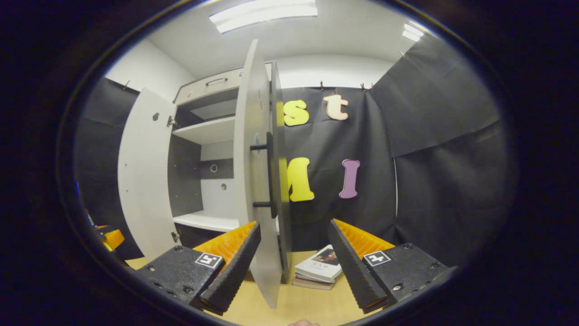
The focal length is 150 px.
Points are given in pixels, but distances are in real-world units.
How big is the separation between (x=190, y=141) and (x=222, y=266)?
774mm

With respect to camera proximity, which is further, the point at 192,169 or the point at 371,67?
the point at 371,67

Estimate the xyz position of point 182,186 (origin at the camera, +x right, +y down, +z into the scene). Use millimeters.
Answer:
(-523, 114, 556)

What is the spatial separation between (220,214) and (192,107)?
0.658 meters

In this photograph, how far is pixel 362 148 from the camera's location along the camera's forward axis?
90.2 centimetres

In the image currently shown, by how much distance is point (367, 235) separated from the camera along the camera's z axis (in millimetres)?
98

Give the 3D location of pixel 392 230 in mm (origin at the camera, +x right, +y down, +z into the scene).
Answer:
(767, 543, 785)

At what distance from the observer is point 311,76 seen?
43.84 inches

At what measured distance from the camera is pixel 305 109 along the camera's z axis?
3.226 ft

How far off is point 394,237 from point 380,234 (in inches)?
5.33

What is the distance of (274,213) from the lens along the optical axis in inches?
8.28

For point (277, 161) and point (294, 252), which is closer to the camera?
point (277, 161)

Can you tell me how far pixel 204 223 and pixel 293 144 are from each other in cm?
73.0

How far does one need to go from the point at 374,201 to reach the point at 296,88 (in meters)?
1.153

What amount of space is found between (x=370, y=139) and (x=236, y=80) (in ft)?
2.980

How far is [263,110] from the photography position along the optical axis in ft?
1.127

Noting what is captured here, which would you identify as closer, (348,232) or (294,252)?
(348,232)

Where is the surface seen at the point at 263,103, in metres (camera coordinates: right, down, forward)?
(-0.071, -0.186, 0.343)

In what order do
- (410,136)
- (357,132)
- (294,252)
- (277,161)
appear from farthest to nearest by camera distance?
1. (357,132)
2. (294,252)
3. (410,136)
4. (277,161)

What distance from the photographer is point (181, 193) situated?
539 mm

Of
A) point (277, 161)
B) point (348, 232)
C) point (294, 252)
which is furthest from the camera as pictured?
point (294, 252)

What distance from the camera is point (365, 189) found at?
0.869 m

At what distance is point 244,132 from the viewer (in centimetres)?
19.6
